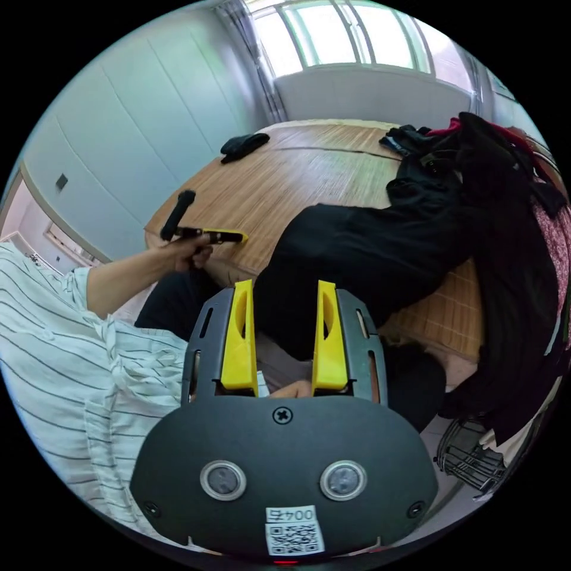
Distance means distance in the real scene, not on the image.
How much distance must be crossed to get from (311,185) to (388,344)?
1.851 ft

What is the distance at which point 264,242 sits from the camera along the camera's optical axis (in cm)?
45.8

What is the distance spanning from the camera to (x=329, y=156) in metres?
0.627

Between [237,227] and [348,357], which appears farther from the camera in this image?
[237,227]

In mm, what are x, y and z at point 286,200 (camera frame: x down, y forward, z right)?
(-318, 529, -4)

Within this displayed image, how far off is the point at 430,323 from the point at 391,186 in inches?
17.92

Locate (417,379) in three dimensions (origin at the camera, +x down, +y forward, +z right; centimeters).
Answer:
(16.5, 23.3, 24.6)

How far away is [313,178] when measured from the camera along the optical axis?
555 mm

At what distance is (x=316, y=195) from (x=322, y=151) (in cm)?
42.6

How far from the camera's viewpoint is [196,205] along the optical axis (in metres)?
0.725

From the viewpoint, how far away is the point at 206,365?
0.065 m

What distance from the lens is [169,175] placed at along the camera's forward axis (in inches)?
46.30

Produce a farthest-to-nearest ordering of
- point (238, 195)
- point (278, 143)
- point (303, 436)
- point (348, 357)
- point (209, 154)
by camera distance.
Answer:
point (209, 154)
point (278, 143)
point (238, 195)
point (348, 357)
point (303, 436)

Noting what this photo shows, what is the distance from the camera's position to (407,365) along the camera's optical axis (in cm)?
26.5

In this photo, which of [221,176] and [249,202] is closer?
[249,202]

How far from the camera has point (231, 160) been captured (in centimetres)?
92.2

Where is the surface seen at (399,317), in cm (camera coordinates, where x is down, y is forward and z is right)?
(5.0, 28.3, 22.2)

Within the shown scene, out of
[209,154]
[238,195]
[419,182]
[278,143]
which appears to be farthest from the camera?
[209,154]

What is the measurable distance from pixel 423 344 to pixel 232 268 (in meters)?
0.499

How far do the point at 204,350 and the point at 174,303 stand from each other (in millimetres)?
451

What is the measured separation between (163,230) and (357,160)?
2.574 feet

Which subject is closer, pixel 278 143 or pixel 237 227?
pixel 237 227

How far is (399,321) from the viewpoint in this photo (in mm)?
280
